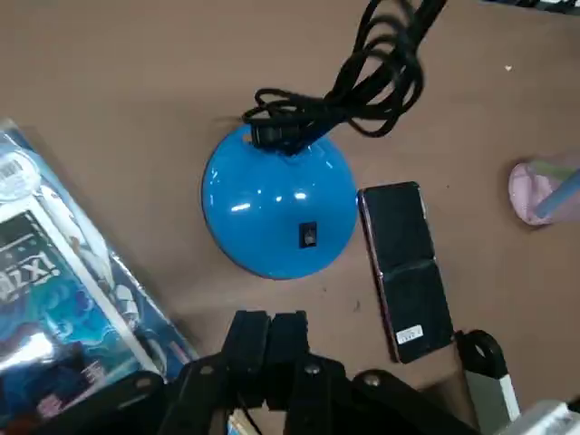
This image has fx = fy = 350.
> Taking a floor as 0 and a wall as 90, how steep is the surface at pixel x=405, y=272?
around 2°
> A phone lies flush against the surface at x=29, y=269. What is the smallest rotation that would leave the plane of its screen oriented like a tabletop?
around 12°
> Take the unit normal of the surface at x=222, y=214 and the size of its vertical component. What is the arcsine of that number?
around 87°
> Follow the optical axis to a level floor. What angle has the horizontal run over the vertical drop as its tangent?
around 25°
